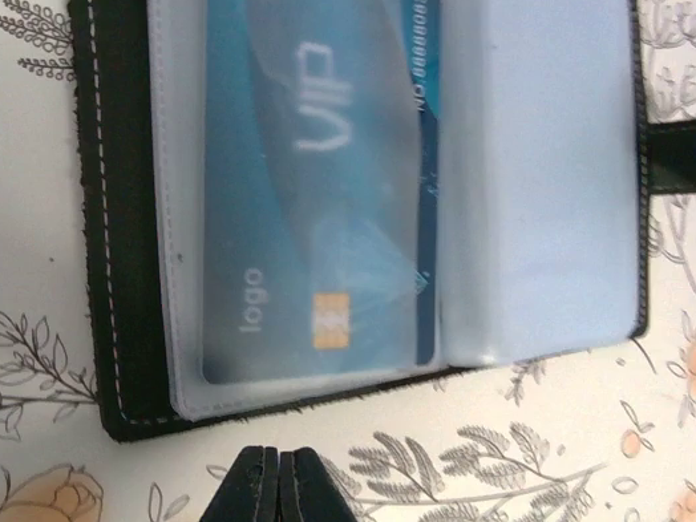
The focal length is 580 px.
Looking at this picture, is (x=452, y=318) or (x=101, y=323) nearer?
(x=101, y=323)

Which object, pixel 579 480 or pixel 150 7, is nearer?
pixel 150 7

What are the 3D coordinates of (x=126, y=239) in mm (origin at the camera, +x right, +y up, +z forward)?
(-39, 4, 96)

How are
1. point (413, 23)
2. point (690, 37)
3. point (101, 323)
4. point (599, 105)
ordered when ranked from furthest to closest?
point (690, 37), point (599, 105), point (413, 23), point (101, 323)

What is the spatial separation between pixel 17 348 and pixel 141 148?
0.040 metres

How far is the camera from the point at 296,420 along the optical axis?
12.0 cm

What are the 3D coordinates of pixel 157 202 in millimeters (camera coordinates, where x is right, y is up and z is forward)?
(-33, 10, 97)

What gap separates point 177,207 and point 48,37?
0.121 ft

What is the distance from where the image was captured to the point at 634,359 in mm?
184

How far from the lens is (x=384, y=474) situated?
13.3 cm

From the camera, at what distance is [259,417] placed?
11.5cm

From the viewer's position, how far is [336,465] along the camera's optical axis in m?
0.126

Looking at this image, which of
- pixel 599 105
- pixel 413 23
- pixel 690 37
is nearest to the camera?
pixel 413 23

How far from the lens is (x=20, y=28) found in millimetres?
91

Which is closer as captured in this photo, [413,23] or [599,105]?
[413,23]

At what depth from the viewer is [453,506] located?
144 millimetres

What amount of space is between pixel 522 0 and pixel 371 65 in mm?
45

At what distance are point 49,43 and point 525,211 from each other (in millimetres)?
105

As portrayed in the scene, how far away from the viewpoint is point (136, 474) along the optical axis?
0.101 m

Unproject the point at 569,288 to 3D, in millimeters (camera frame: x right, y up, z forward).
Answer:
(53, -7, 148)

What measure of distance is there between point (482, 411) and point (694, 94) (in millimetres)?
131

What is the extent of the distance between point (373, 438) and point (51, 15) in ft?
0.351

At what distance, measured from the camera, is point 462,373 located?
0.146m
